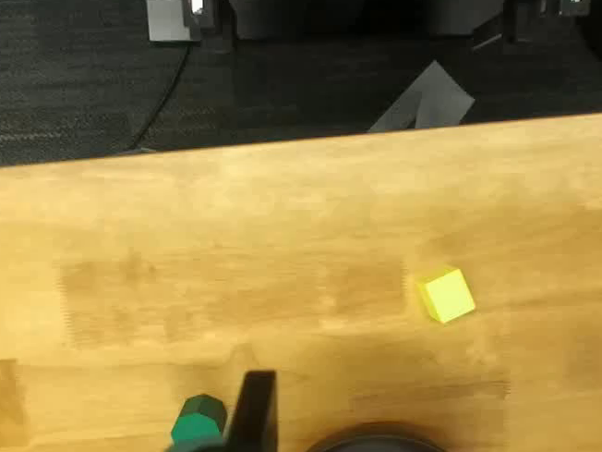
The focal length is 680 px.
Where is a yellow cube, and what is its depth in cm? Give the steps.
Pixel: (447, 296)
Edge pixels: (436, 274), (456, 317)
Size in the image = √((456 − 436)² + (317 − 274)²) = 47 px
Physical size ≈ 3.6 cm
Distance = focal length × physical size ÷ size in the image = 680 × 3.6 ÷ 47 = 52.1 cm
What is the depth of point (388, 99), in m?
1.297
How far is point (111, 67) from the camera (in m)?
1.258
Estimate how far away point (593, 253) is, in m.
0.535
